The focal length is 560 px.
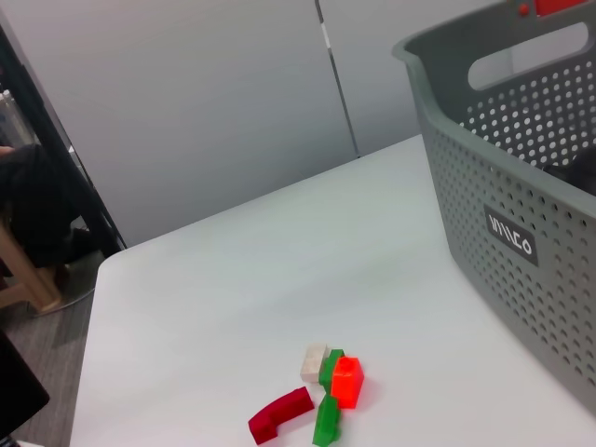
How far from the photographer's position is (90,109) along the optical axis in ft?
2.710

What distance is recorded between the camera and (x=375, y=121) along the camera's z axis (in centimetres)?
86.9

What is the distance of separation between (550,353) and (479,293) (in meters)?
0.113

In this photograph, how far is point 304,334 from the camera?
485 mm

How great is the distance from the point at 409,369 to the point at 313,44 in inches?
21.21

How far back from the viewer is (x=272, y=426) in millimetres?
388

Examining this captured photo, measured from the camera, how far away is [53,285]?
7.372 ft

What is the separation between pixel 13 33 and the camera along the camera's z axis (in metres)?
0.770

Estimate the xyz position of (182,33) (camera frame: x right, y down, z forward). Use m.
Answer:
(-0.167, -0.266, 0.785)

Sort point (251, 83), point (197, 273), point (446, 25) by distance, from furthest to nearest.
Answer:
point (251, 83), point (197, 273), point (446, 25)

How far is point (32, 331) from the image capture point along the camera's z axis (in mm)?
2154

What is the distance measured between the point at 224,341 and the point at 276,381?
8.4 cm

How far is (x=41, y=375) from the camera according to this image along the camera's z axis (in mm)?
1877

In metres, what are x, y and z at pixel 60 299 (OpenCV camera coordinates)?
(-0.965, 0.289, 2.254)

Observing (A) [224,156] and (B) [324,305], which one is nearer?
(B) [324,305]

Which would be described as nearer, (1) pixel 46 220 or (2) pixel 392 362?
(2) pixel 392 362

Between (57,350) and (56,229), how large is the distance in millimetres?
486

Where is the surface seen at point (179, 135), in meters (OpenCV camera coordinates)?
(-0.188, -0.138, 0.855)

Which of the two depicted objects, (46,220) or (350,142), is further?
(46,220)

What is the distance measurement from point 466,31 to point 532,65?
331 millimetres

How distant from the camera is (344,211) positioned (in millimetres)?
652

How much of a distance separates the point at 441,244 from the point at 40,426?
60.59 inches

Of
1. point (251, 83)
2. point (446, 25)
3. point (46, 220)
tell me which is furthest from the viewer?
point (46, 220)
